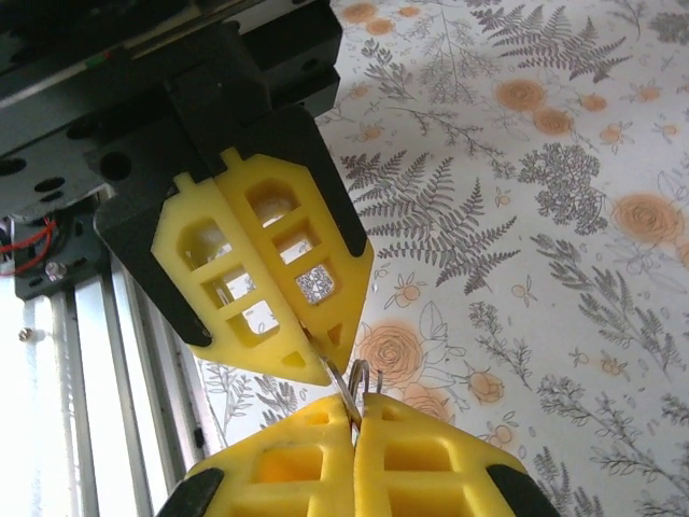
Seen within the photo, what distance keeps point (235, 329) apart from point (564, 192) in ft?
0.902

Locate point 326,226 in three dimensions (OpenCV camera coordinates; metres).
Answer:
(-0.005, -0.008, 0.101)

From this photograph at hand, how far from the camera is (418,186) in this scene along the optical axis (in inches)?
12.61

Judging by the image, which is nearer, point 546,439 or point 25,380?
point 546,439

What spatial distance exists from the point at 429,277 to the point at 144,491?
211 mm

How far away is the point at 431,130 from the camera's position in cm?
35.0

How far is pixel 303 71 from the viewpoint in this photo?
0.123 metres

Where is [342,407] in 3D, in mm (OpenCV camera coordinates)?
(-1, 30, 83)

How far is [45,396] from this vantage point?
27.5 cm

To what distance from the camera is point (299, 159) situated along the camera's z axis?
9.5 centimetres

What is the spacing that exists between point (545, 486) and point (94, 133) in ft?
0.787

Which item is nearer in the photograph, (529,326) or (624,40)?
(529,326)

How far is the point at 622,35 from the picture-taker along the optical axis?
0.377 m

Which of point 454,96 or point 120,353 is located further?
point 454,96

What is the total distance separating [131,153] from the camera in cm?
8.7

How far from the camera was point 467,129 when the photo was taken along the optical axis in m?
0.344

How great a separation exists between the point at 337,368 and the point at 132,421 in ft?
0.688

